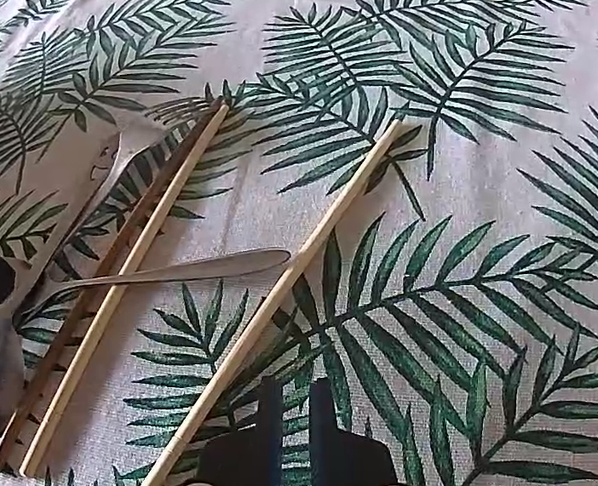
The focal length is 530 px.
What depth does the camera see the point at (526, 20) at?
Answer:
Around 11.3 in.
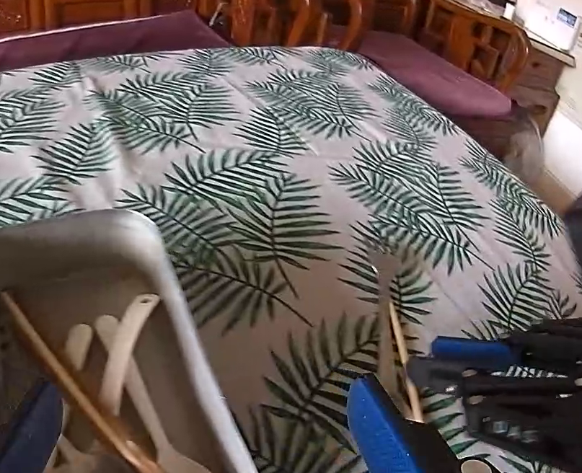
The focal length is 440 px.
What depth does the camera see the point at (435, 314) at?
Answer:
Around 12.9 in.
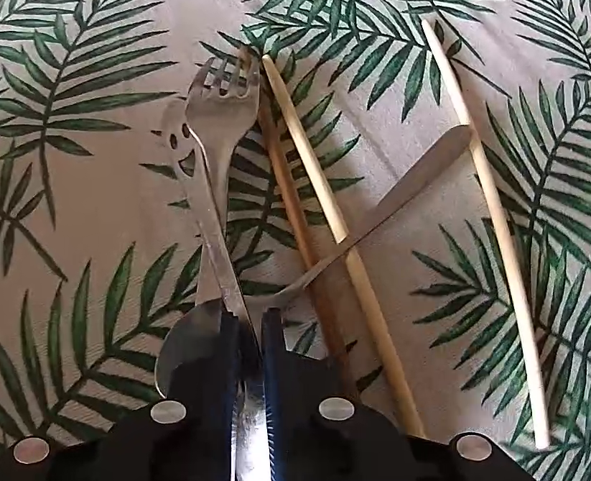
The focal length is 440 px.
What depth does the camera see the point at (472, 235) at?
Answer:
Around 6.2 in.
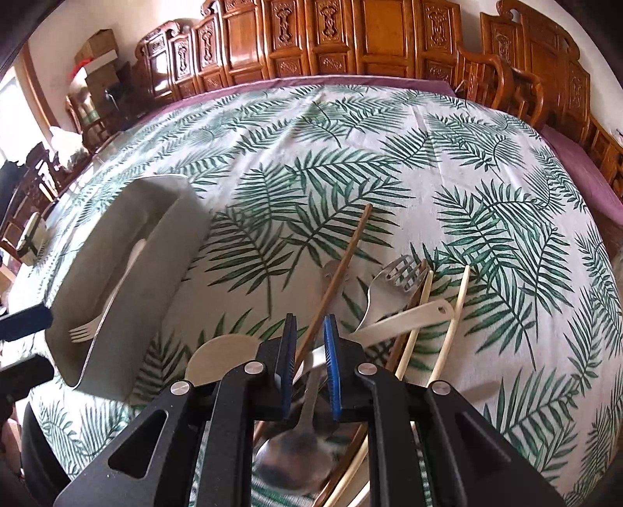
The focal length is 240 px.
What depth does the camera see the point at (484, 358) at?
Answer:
Around 4.7 in.
